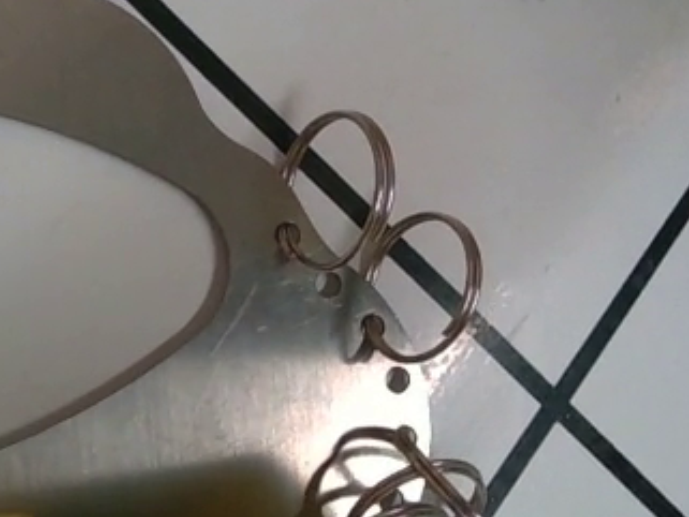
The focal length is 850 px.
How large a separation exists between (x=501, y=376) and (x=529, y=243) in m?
0.023

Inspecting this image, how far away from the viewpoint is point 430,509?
0.445 feet

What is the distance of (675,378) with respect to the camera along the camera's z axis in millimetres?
158

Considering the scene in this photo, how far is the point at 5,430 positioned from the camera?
4.43 inches

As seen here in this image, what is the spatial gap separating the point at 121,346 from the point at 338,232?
0.124ft

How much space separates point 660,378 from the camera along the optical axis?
15.6 cm

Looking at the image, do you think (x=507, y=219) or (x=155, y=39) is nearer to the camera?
(x=155, y=39)

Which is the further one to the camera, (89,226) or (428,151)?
(428,151)

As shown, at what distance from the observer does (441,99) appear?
0.143 meters

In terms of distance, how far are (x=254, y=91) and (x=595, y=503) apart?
91 millimetres

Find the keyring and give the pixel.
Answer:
[385,189]

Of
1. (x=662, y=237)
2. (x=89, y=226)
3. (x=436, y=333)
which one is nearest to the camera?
(x=89, y=226)

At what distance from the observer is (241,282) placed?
126mm

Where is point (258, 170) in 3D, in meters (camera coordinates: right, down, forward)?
(-0.013, -0.013, 0.128)

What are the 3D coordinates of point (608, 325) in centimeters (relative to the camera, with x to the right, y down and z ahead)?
(4.7, 1.2, 15.3)

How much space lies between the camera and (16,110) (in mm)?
115

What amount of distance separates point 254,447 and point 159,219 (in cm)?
3.6

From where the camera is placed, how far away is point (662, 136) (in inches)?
6.35
